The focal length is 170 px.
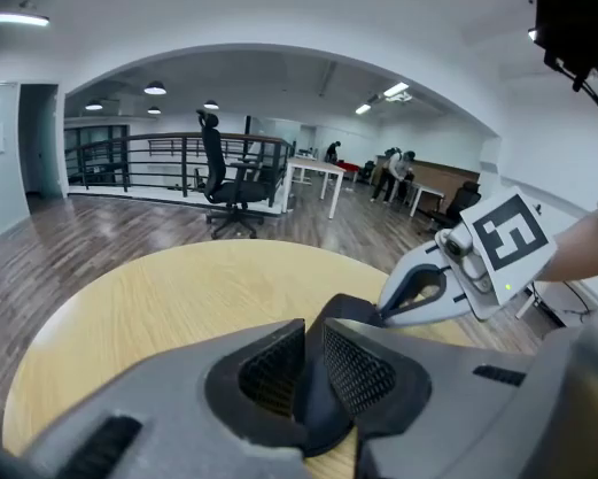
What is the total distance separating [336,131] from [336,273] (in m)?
6.217

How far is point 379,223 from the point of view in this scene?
279.5 cm

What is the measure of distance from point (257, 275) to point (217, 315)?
0.088 m

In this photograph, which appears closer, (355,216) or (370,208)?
(355,216)

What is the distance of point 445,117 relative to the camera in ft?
9.397

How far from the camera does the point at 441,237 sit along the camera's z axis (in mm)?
155

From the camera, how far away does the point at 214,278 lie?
24.1cm

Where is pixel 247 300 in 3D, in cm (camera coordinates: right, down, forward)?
(-6.8, 7.9, 21.8)

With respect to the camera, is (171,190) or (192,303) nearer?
(192,303)

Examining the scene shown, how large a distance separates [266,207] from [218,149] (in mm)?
991

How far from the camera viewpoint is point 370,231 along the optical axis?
2.429 metres

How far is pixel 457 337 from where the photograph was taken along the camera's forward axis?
0.601ft

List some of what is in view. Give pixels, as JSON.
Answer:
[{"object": "black shell", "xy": [315, 392]}]

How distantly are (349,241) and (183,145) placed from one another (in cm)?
249.7

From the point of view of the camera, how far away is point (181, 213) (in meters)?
1.975

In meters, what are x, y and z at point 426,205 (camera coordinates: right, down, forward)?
(3.295, -0.891, 3.788)

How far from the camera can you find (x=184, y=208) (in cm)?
209.6

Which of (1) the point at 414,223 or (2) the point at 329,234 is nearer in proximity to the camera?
(2) the point at 329,234
